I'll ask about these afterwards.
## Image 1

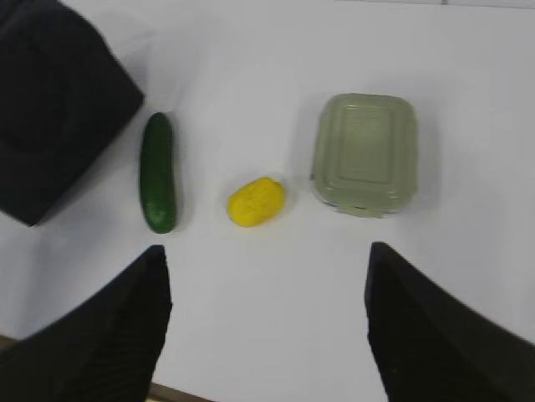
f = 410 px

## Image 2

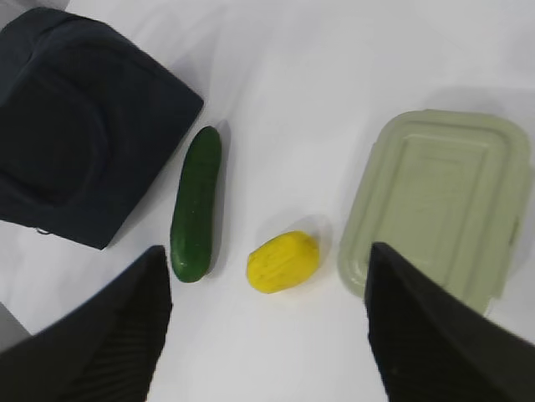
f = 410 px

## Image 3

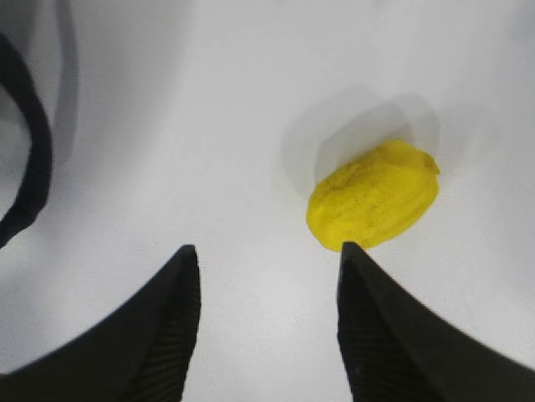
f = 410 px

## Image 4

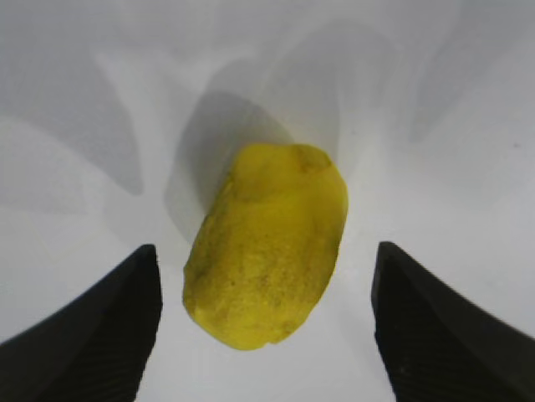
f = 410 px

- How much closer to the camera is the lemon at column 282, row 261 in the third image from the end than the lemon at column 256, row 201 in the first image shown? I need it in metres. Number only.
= 0.10
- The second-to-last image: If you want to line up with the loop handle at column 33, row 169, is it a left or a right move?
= left
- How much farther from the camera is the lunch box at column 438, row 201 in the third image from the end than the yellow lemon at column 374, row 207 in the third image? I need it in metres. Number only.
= 0.06
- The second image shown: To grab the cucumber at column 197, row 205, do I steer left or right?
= left
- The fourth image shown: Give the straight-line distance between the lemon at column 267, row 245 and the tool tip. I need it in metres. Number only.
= 0.01
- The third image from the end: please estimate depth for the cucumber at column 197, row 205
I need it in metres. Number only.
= 0.43
